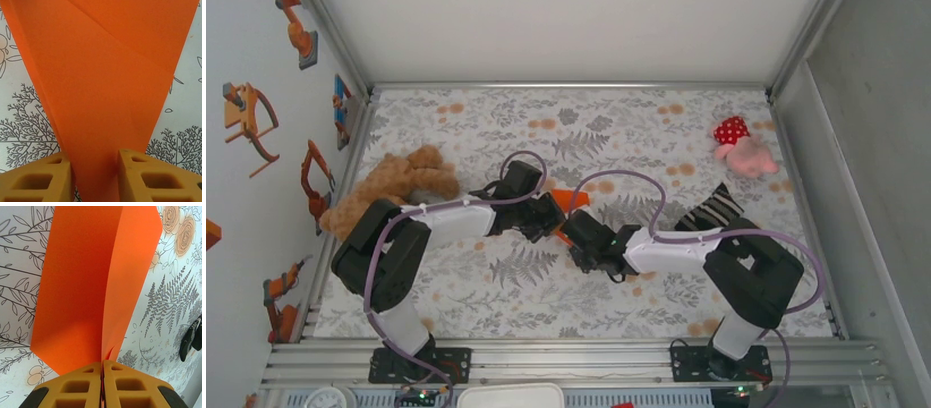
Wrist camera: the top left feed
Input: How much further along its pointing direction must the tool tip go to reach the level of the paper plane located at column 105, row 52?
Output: 2.2cm ahead.
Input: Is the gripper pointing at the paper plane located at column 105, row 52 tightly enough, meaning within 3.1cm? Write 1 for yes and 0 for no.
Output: 0
